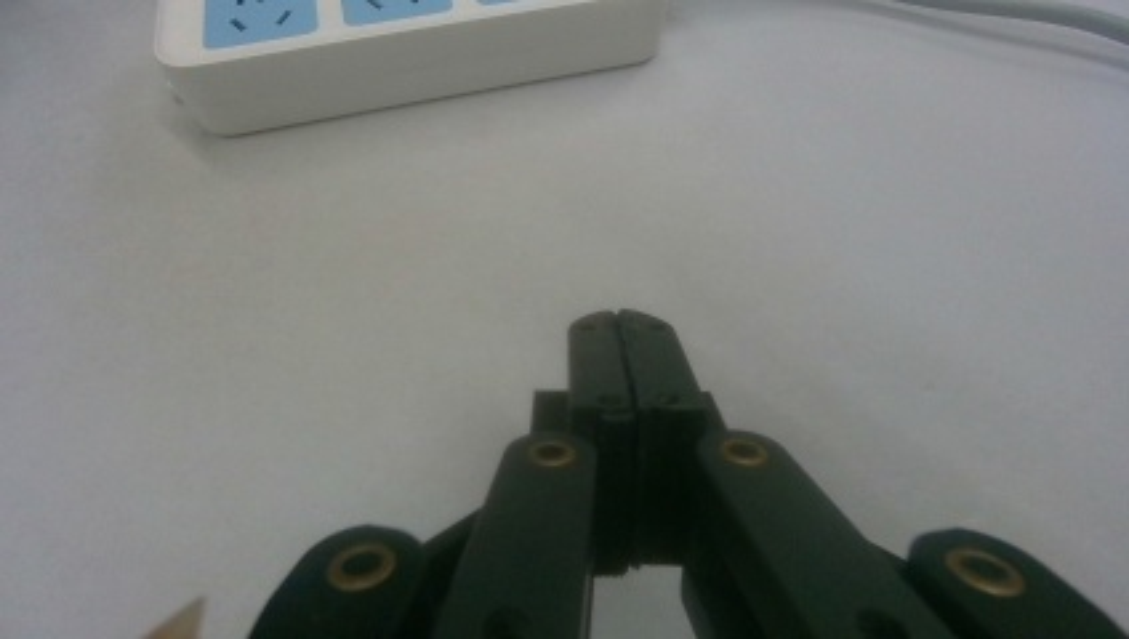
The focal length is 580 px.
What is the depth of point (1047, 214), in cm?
18.3
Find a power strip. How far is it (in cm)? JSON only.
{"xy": [400, 51], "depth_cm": 18.5}
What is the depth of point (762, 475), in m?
0.068
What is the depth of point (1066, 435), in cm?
14.6
